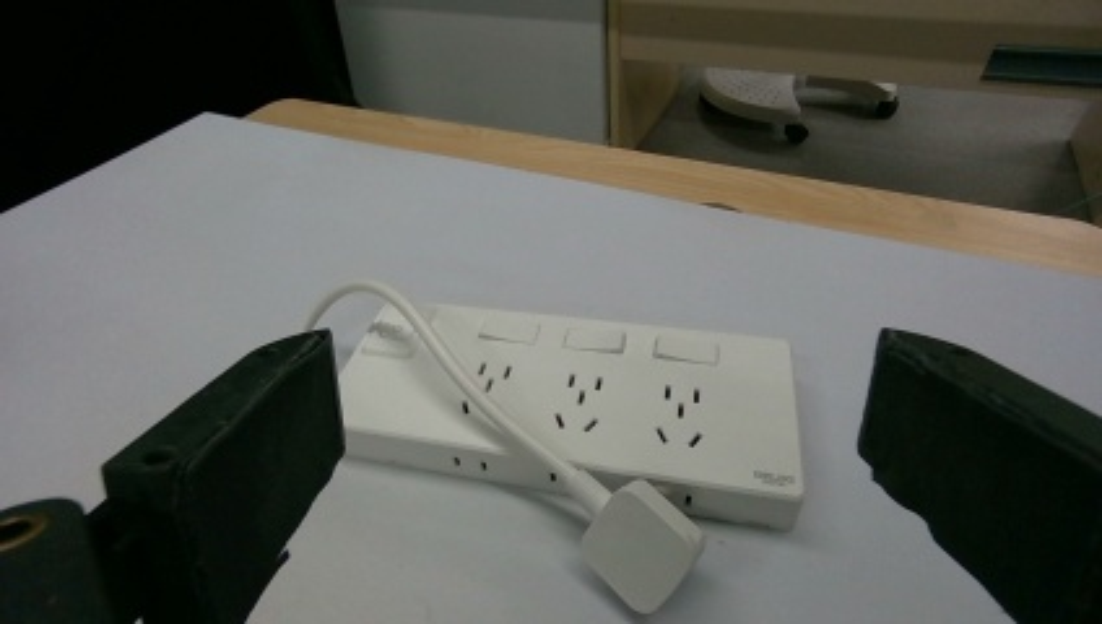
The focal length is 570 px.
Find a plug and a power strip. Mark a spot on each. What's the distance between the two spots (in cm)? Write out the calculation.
Plug: at (640, 539), depth ~ 19.9 cm
Power strip: at (658, 404), depth ~ 24.8 cm
Offset across the image ~ 4.3 cm
Depth offset = 24.8 - 19.9 = 4.9 cm
Straight-line distance = sqrt(offset across the image**2 + depth offset**2) = sqrt(4.3**2 + 4.9**2) = 6.5 cm
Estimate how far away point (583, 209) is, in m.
0.410
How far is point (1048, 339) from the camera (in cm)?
28.8
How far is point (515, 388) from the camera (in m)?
0.261
